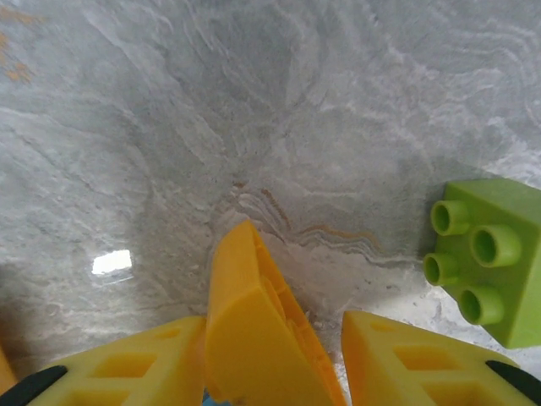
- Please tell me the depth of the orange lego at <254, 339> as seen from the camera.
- Estimated at 67 mm.
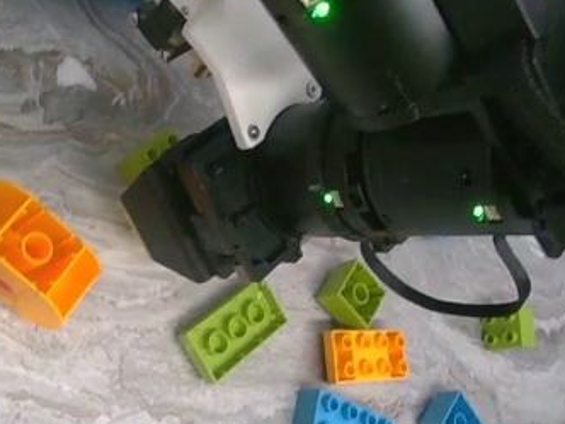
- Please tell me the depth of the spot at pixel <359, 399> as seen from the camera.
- Estimated at 423 mm.
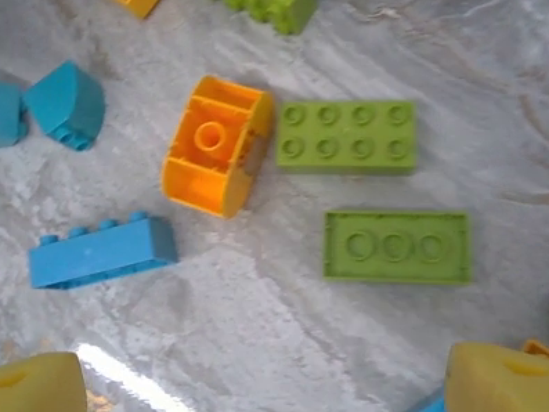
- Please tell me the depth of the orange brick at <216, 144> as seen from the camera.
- Estimated at 250 mm.
